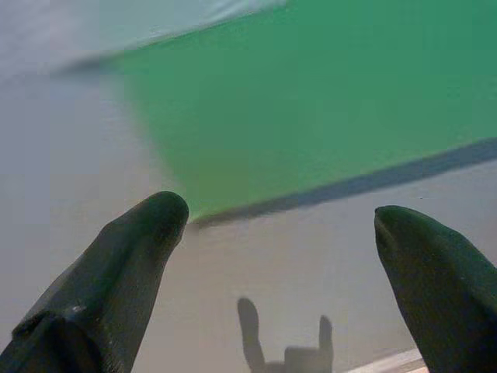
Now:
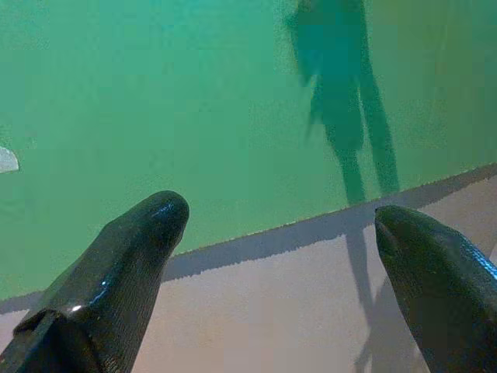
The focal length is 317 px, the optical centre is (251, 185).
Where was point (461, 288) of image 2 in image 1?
on the gripper
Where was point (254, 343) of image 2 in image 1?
hidden
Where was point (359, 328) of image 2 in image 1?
out of view
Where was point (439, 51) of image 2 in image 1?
out of view
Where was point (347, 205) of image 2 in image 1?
out of view
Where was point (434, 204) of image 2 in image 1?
out of view
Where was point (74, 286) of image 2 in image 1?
on the gripper
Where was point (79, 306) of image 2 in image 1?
on the gripper
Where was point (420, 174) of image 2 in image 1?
out of view
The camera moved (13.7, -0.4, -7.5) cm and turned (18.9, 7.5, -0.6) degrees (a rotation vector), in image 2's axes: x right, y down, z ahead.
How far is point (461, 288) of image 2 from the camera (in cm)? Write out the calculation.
Same point in image 1: it moves with the camera, so can't triangulate
Estimated depth ~ 6.2 cm
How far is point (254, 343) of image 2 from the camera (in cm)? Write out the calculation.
Same point in image 1: hidden, so can't triangulate
Estimated depth ~ 36.7 cm
